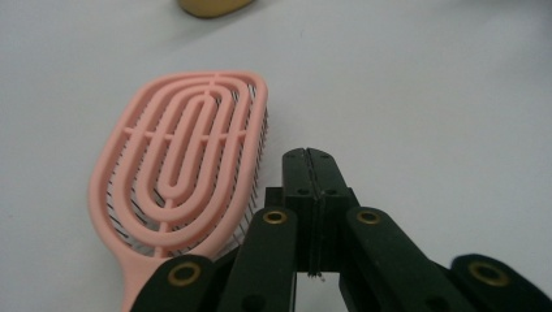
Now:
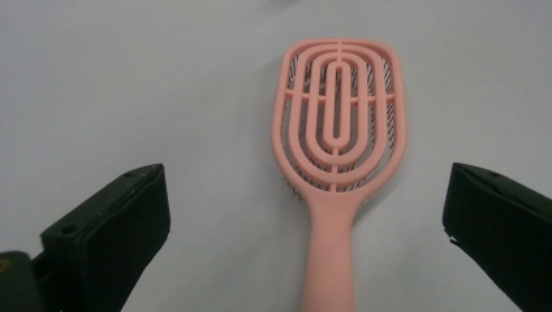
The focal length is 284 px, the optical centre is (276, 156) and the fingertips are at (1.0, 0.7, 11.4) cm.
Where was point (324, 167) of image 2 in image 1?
[152, 223]
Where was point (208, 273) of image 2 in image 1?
out of view
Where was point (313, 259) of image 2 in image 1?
out of view
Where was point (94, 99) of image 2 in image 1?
out of view
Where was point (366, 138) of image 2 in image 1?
[206, 185]
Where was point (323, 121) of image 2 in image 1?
[162, 165]
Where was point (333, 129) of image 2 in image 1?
[172, 174]
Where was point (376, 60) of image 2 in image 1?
[243, 93]
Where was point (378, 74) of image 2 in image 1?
[237, 108]
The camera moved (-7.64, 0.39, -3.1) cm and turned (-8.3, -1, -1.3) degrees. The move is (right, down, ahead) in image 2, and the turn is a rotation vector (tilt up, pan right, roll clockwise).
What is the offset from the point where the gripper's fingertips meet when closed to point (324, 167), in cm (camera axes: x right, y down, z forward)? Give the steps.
Match in image 1: (152, 223)
Lens distortion: small
Without the rotation = (152, 223) rotated by (8.3, 1, 1.3) degrees = (160, 178)
Shift in x = 160 - 324 = -164 px
Pixels from centre = 160 - 276 = -116 px
Depth = (focal length × move right - pixels from centre × move ahead) / shift = (284 × (-7.64) - (-116) × (-3.1)) / (-164) = (-2169.76 - 359.6) / (-164) = -2529.36 / (-164) = 15.4 cm
Right of the camera = (x - centre x) × depth / focal length = (324 - 276) × 15.4 / 284 = 2.6 cm
Down from the camera = (y - centre y) × depth / focal length = (167 - 156) × 15.4 / 284 = 0.6 cm
From the fingertips = (right, down, depth) - fingertips = (2.6, 0.6, 15.4) - (1.0, 0.7, 11.4) = (1.6, -0.1, 4.0) cm
Is that point where the fingertips would close? no
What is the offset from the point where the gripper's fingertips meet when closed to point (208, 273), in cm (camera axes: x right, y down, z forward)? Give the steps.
Match in image 1: out of view, so can't triangulate
Estimated depth ≈ 15.3 cm
Right of the camera = (x - centre x) × depth / focal length = (208 - 276) × 15.3 / 284 = -3.7 cm
Down from the camera = (y - centre y) × depth / focal length = (273 - 156) × 15.3 / 284 = 6.3 cm
From the fingertips = (right, down, depth) - fingertips = (-3.7, 6.3, 15.3) - (1.0, 0.7, 11.4) = (-4.7, 5.6, 3.9) cm
Is that point where the fingertips would close? no
